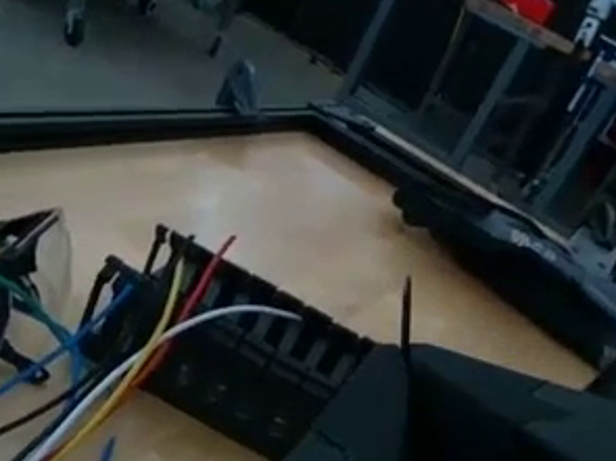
* **sensor-to-surface at (558, 74) distance (m):** 3.06
* **the surface at (583, 80) to the surface at (197, 236) depth separation (m):** 2.23
* **closest to lens, the surface at (36, 90) or the surface at (209, 301):** surface at (209, 301)
* **measured depth of the surface at (416, 297) (m):** 0.47
* **the surface at (612, 53) depth from viewpoint (m):** 2.41
